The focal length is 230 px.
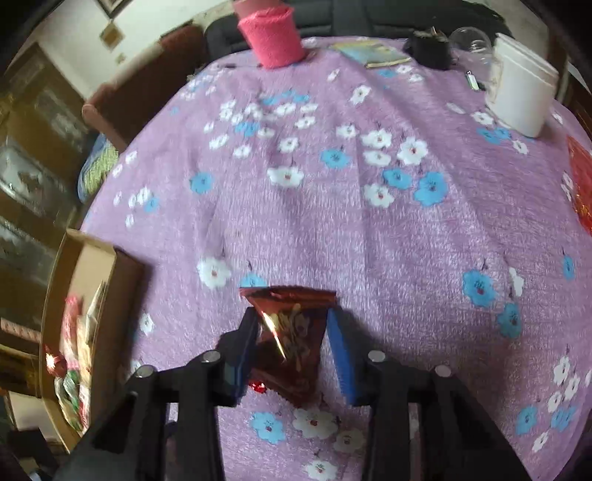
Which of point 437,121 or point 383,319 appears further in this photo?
point 437,121

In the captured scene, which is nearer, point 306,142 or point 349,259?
point 349,259

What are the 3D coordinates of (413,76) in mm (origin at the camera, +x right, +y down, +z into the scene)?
(150, -221, 186)

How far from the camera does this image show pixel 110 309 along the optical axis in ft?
0.478

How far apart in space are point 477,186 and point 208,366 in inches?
7.76

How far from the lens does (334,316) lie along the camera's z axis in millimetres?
106

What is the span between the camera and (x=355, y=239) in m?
0.136

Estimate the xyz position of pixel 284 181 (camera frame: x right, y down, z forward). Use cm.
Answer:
(-0.6, -5.6, 16.7)

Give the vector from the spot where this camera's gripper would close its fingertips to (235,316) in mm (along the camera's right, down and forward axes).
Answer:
(-38, 4, 12)

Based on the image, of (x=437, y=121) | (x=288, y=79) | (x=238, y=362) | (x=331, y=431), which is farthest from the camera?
(x=288, y=79)

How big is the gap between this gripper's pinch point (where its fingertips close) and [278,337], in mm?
25

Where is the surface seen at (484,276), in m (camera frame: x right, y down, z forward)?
(0.108, 0.012, 0.094)

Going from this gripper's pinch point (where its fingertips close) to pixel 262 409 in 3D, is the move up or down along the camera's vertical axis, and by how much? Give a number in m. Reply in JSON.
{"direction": "down", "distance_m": 0.058}

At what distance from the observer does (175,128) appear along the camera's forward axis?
27.0cm

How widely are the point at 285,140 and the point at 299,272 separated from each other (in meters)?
0.124

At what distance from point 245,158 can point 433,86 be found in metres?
0.238

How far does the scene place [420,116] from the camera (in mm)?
159

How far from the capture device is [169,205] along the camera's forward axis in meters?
0.200

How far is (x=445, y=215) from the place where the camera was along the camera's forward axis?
11.8 centimetres

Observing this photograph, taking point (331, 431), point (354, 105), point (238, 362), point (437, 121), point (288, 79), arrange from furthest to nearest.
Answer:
point (288, 79), point (354, 105), point (437, 121), point (331, 431), point (238, 362)

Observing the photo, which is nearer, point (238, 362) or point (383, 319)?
point (238, 362)

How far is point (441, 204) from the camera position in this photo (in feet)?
0.392

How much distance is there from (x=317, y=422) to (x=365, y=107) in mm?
249

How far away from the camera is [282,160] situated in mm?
176

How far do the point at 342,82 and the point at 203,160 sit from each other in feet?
0.595

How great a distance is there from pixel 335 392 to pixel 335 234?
0.096 meters

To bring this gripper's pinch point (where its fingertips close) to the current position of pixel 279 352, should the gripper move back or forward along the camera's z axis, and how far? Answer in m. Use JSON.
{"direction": "back", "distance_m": 0.026}
